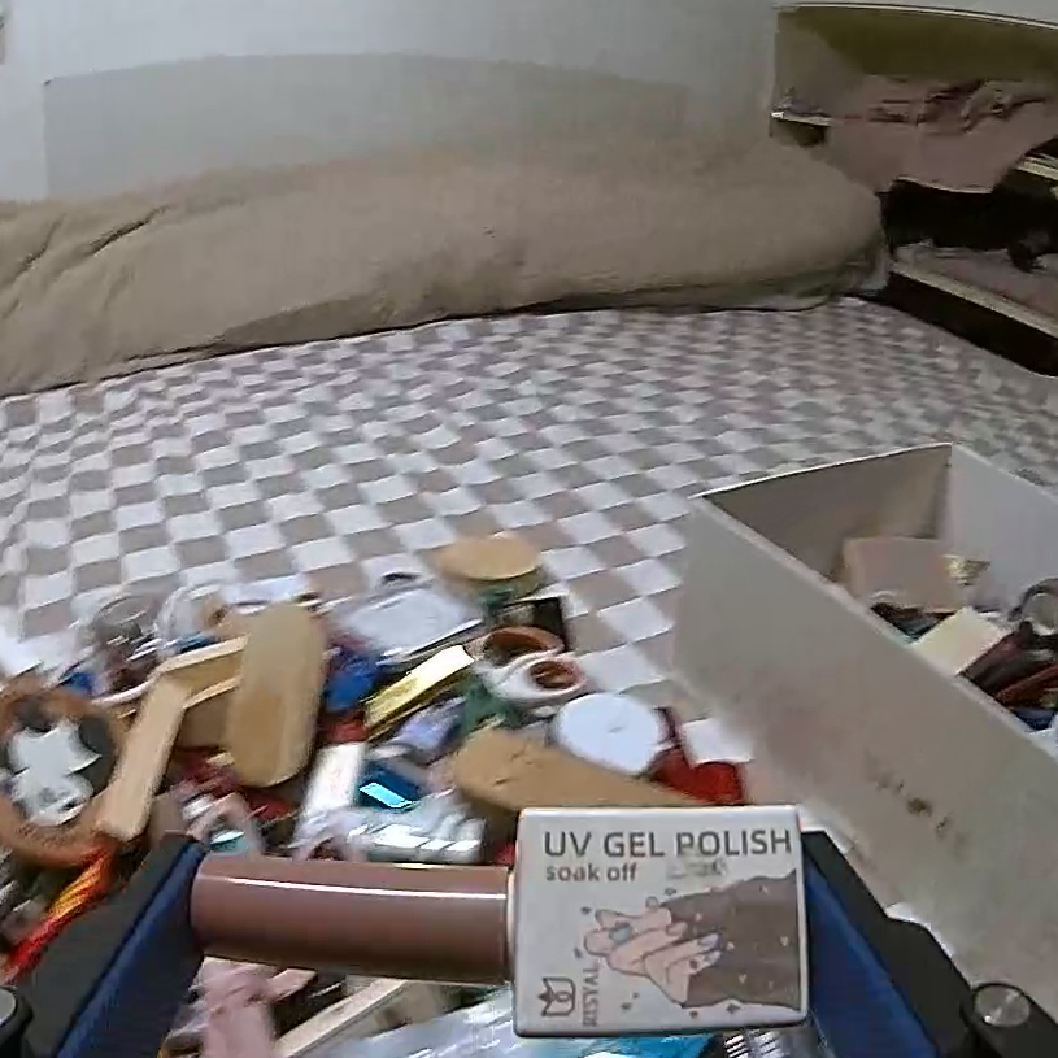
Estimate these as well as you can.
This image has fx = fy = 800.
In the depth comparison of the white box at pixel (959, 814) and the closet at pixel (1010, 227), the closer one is the white box.
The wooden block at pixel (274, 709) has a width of 0.039 m.
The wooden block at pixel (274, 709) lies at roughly 0.357 m from the camera.
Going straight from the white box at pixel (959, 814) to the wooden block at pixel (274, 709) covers 0.305 m.
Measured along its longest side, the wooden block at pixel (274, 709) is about 0.087 m.
